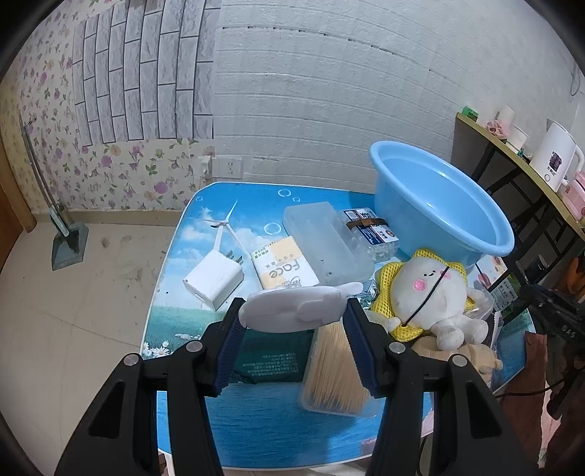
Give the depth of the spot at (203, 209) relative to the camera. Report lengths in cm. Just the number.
28.4
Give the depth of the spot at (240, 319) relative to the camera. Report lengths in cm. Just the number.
10.1
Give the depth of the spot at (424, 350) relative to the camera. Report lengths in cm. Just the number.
14.9
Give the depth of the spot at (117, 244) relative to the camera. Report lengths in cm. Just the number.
83.9
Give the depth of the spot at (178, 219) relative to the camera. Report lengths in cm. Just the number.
92.7
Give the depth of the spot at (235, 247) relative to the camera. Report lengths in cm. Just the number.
24.7
